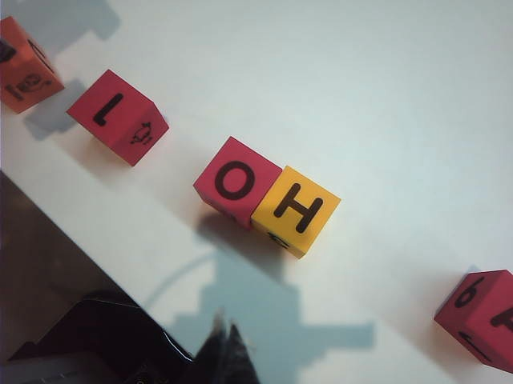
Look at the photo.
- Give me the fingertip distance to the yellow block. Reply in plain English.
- The gap between the jaw tips and the yellow block is about 18.2 cm.
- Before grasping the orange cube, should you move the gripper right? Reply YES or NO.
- NO.
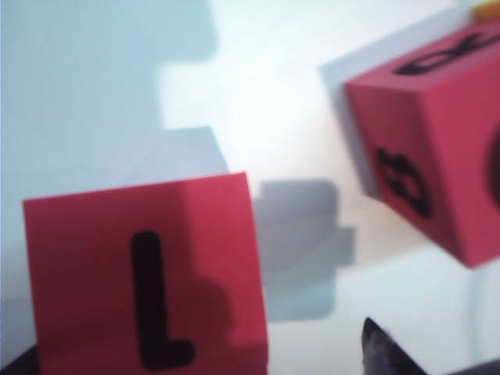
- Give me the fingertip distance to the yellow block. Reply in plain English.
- The gap between the jaw tips and the yellow block is about 13.1 cm.
